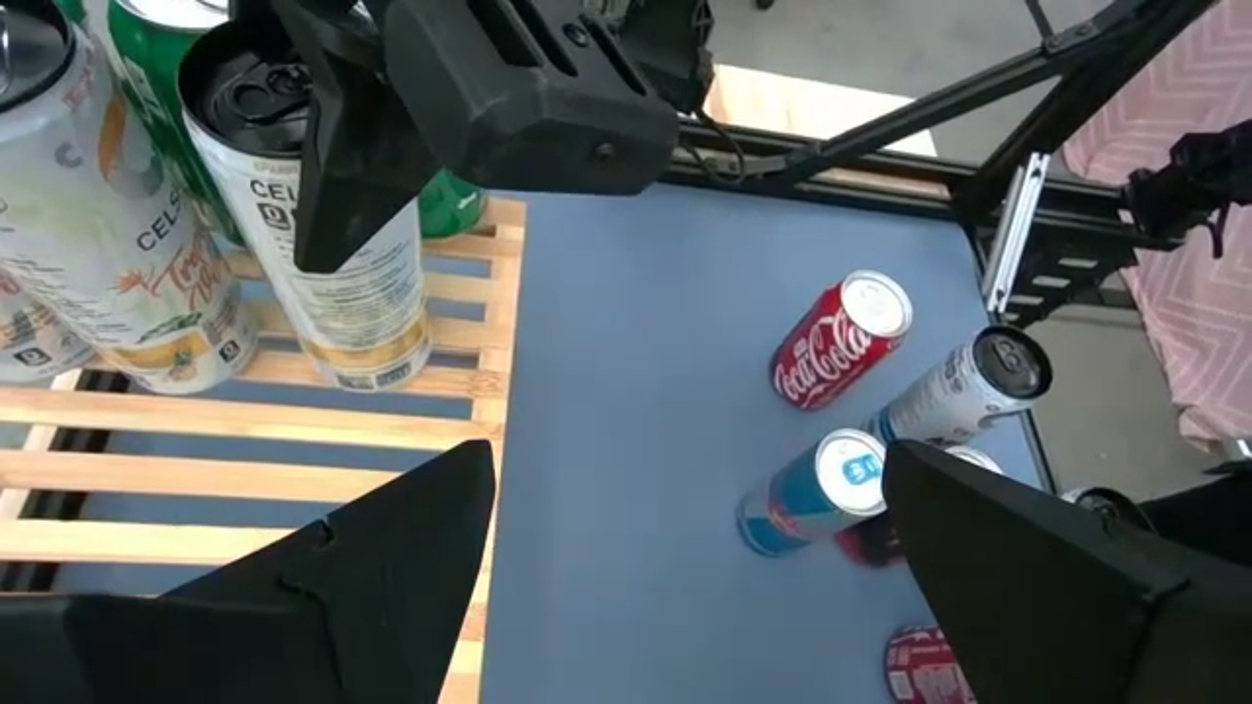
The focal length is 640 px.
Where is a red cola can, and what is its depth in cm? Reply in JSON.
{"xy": [849, 331], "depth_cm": 43.3}
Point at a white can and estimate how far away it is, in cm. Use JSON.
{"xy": [110, 255], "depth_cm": 19.4}
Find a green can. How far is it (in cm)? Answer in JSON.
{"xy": [149, 30], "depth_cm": 22.3}
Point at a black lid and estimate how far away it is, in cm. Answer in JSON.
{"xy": [42, 65], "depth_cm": 15.9}
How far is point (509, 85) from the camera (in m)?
0.119
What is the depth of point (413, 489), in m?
0.083
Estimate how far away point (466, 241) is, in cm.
34.0
